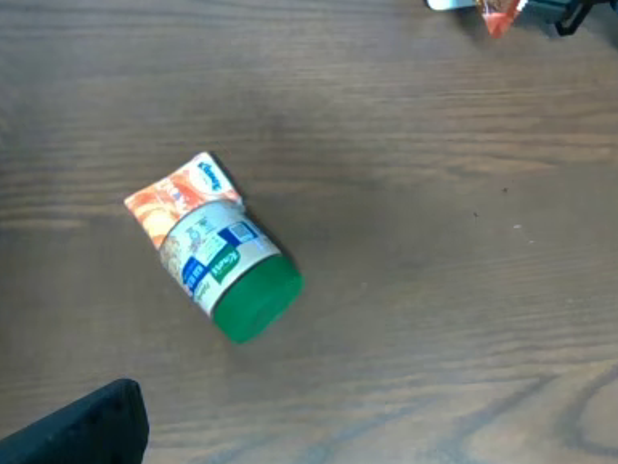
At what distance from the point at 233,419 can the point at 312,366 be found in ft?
0.22

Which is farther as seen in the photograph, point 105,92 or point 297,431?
point 105,92

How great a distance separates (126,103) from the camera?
487 millimetres

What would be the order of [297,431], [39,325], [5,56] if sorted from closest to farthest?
1. [297,431]
2. [39,325]
3. [5,56]

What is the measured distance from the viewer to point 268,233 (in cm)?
44.0

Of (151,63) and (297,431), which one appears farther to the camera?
(151,63)

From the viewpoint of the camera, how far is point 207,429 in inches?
15.22

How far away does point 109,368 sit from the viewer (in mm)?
404

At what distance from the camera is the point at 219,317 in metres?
0.37

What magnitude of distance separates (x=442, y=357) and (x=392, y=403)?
0.173 ft

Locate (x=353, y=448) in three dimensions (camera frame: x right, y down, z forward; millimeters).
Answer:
(33, 157, 378)

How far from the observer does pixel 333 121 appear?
478 mm

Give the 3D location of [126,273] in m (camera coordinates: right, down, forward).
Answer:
(-0.139, 0.032, 0.429)

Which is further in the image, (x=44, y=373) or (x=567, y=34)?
(x=567, y=34)

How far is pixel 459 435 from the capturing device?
378 millimetres

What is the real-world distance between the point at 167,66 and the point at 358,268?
25.9 centimetres

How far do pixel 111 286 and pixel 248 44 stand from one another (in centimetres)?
25.4

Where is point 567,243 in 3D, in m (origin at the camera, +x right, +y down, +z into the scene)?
(0.227, 0.010, 0.431)

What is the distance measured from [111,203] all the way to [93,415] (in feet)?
1.26

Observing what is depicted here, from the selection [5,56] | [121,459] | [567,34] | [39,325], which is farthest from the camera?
[5,56]

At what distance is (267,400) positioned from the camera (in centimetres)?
39.2

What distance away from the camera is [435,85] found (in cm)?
49.2

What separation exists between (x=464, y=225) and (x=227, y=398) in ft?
0.77
